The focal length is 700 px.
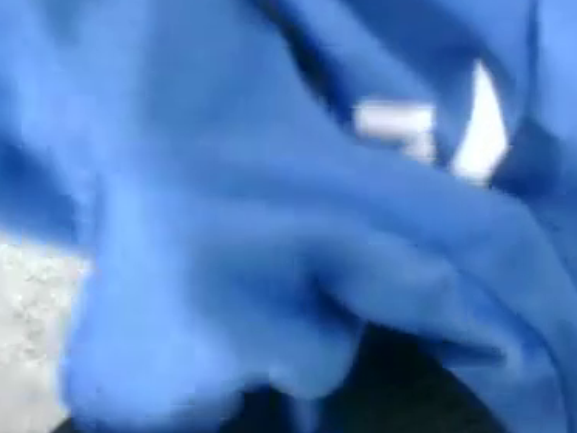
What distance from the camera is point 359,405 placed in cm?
10.4

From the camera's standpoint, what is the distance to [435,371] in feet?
0.356

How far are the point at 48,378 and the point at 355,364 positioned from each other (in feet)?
0.251

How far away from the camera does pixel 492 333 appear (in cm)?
11.0

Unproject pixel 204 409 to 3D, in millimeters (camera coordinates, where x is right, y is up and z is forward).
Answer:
(-12, -28, 103)

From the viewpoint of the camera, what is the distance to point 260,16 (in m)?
0.094

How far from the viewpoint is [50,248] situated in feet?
0.430

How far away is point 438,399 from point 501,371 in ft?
0.053

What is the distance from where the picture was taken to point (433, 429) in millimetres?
97

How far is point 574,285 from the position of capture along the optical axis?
0.106 m

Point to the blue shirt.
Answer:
(290, 133)

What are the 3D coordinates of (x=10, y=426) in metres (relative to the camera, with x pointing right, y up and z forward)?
(-0.065, -0.049, 0.170)

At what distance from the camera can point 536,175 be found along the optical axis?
99mm
